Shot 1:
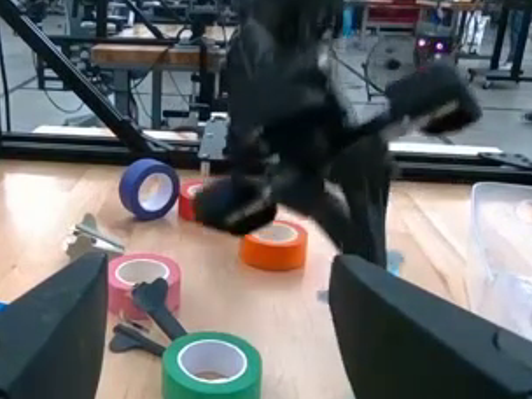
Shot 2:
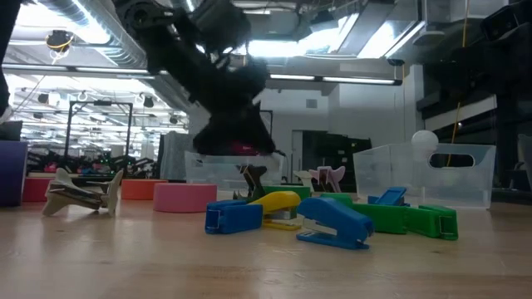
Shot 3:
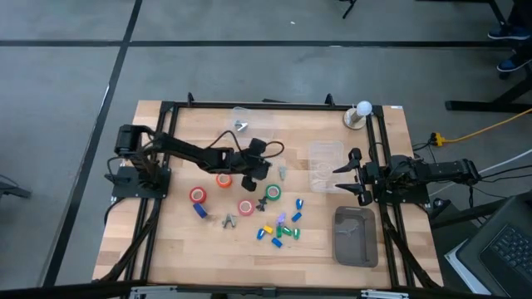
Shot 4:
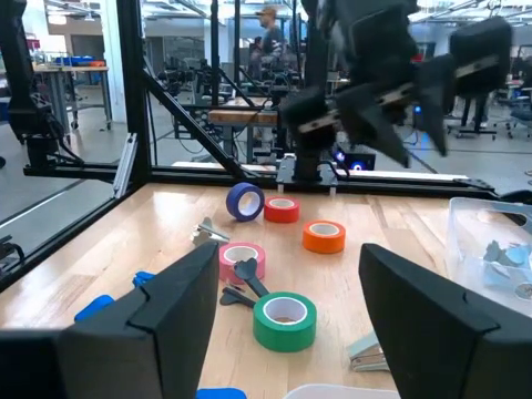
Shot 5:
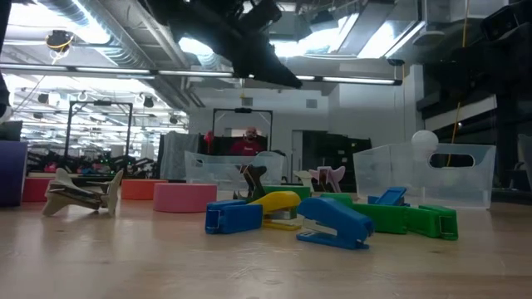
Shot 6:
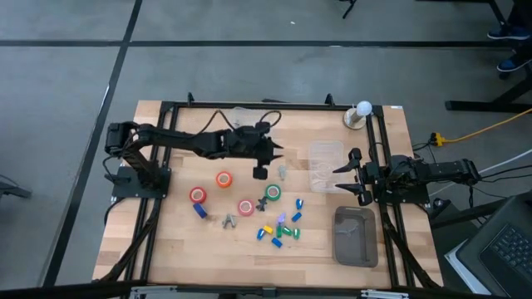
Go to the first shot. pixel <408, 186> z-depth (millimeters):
759
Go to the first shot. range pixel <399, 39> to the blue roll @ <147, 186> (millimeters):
4267
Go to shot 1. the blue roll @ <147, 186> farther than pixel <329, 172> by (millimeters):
268
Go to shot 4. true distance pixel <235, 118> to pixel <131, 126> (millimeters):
994
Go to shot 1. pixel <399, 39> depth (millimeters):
4555
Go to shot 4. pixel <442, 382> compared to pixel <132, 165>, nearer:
pixel <442, 382>
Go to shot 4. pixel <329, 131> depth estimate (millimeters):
343
